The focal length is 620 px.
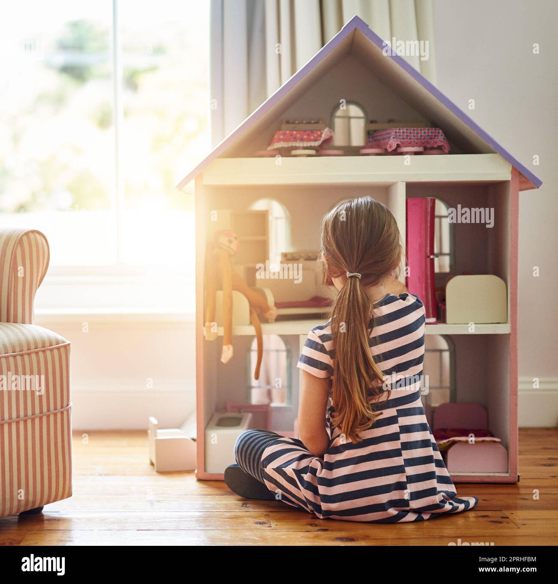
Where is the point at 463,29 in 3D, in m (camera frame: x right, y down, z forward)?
(0.61, -0.87, 2.05)

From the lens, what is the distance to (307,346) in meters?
1.23

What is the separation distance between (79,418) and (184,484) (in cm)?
72

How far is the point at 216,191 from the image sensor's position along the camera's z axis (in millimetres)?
1850

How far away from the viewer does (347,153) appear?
1757mm

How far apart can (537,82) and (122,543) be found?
73.6 inches

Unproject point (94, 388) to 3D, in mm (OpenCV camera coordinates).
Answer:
(-631, 330, 2107)

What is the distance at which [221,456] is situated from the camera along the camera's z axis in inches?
62.1

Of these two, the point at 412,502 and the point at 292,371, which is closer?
the point at 412,502

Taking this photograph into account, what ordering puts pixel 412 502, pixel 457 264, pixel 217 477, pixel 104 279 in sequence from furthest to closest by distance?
1. pixel 104 279
2. pixel 457 264
3. pixel 217 477
4. pixel 412 502

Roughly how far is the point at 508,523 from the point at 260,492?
1.76 ft

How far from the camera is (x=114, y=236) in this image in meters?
2.25

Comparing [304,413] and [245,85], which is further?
[245,85]

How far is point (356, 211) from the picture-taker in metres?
1.20

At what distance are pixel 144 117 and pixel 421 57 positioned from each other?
39.9 inches

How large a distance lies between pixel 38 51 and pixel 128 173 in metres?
0.58

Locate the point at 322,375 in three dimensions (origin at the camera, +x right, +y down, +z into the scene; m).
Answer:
(0.09, 0.17, 1.22)

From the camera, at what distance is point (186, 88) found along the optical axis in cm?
229

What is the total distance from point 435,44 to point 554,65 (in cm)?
40

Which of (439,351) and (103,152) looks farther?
(103,152)

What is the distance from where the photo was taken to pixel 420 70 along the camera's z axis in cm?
197

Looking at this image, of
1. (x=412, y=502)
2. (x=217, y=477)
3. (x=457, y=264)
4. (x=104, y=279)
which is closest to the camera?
(x=412, y=502)

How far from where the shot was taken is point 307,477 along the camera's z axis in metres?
1.27
